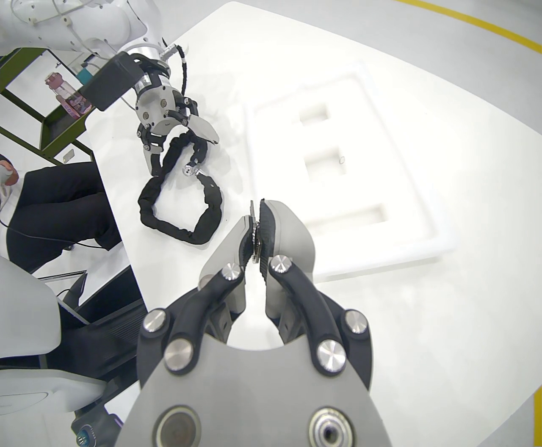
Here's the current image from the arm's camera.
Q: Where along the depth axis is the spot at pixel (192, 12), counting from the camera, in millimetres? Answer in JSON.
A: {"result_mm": 2057}
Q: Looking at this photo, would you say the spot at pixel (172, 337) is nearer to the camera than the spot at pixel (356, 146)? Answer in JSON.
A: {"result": true}
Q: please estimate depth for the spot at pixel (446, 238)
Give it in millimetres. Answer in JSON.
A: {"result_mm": 199}
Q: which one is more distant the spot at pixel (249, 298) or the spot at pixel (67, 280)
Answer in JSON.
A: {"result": "spot at pixel (67, 280)"}
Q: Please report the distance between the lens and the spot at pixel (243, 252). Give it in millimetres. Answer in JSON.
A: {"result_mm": 102}
